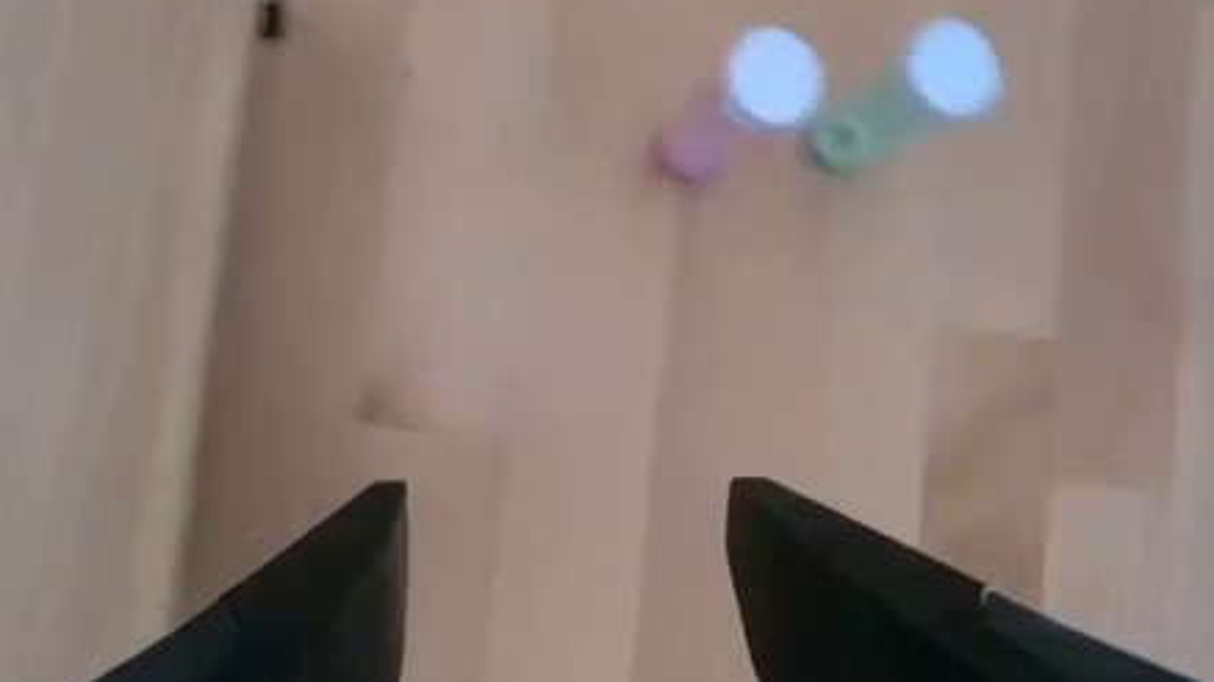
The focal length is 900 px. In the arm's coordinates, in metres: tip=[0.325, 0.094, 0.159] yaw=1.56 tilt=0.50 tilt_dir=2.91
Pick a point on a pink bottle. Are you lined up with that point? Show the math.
Pink bottle: at (766, 95)
Going straight down, the gripper lands at: (454, 510)
Offset right in the image ≈ 0.077 m
Offset up in the image ≈ 0.109 m
Image right, in the arm's axes = (cos(yaw), sin(yaw)) = (cos(1.56), sin(1.56)) = (0.011, 1.000)
Image up, in the arm's axes = (-sin(yaw), cos(yaw)) = (-1.000, 0.011)
Move = offset right * image right + offset up * image up = 0.077 * (0.011, 1.000) + 0.109 * (-1.000, 0.011) = (-0.108, 0.078) m
Goal = tip + move = (0.325, 0.094) + (-0.108, 0.078) = (0.217, 0.172) m
Distance to move = sqrt((-0.108)^2 + 0.078^2) = 0.133 m
Lined up (within 0.02 m)? 0.133 >= 0.02, so no
